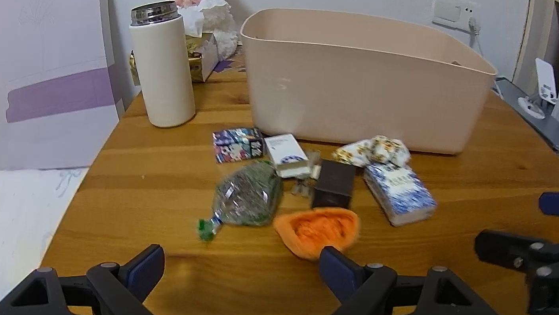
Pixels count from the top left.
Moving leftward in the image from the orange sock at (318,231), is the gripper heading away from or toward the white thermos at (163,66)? toward
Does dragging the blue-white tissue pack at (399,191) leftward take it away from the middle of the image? no
